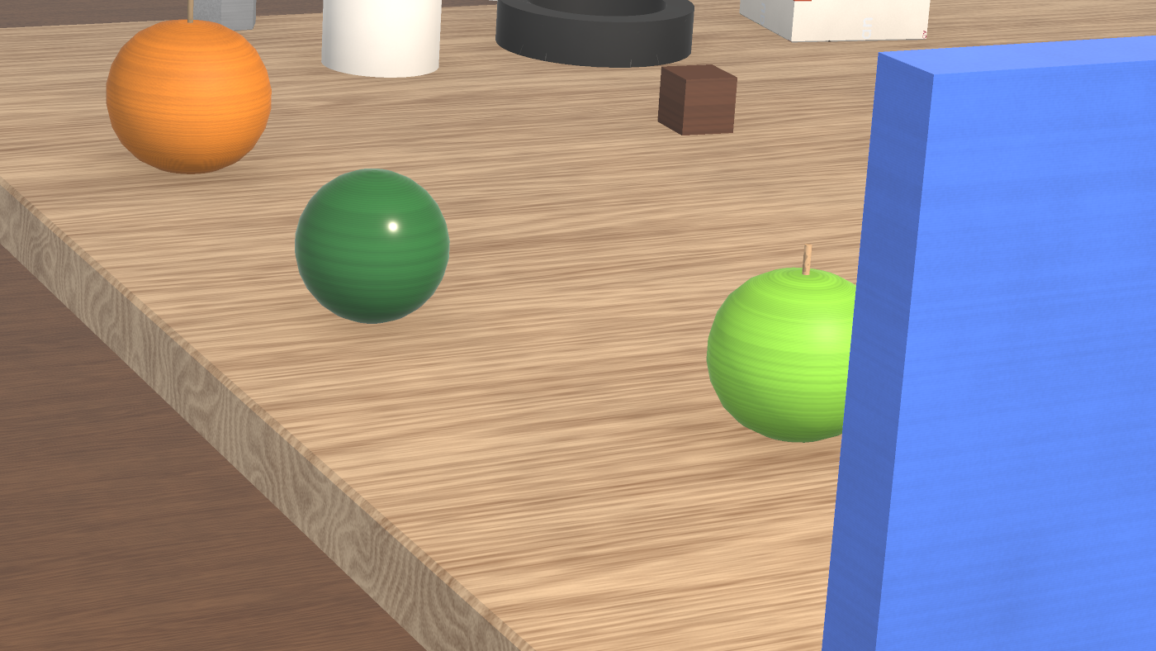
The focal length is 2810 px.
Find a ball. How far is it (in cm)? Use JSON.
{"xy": [371, 245], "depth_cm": 100.0}
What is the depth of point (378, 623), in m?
2.325
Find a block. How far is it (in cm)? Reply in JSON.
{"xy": [697, 99], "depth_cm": 132.6}
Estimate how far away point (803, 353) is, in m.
0.909
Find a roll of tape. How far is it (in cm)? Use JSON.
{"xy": [597, 36], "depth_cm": 145.1}
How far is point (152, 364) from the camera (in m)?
1.033
